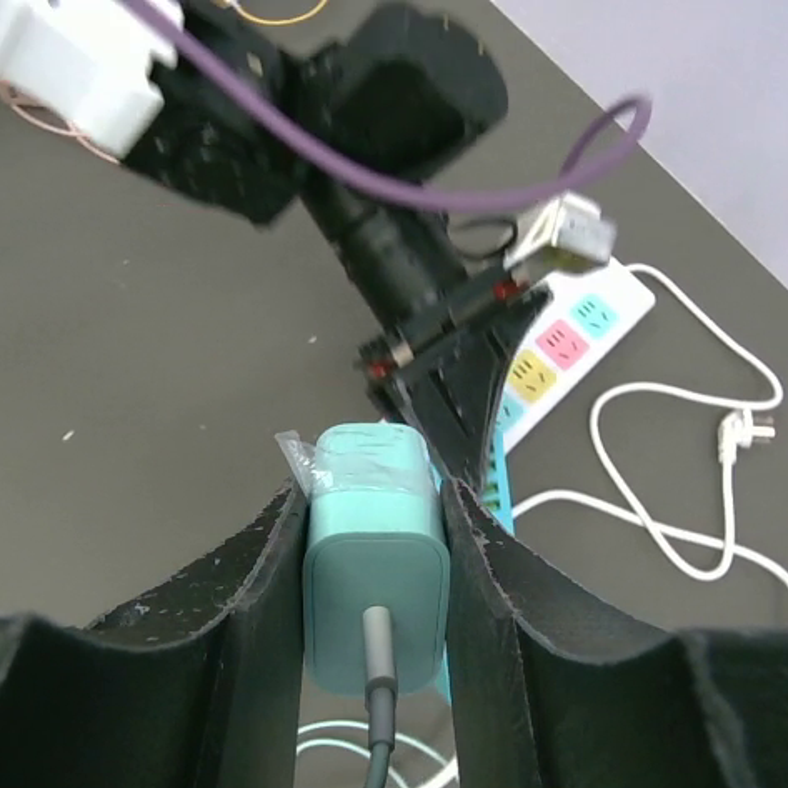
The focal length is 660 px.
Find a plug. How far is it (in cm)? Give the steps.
Pixel: (742, 428)
Opposite edges: (730, 412), (750, 447)
Size in the image = sqrt((750 - 730)^2 + (447 - 412)^2) = 40 px
Actual size ≈ 3.2 cm
Depth = focal length * actual size / size in the image = 660 * 3.2 / 40 = 52.8 cm
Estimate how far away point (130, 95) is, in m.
0.261
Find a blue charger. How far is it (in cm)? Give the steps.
Pixel: (375, 532)
Opposite edges: (305, 559), (448, 559)
Size in the image = 448 - 305 = 143 px
Actual size ≈ 2.6 cm
Depth = focal length * actual size / size in the image = 660 * 2.6 / 143 = 12.0 cm
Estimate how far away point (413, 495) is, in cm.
12.9
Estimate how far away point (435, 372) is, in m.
0.332
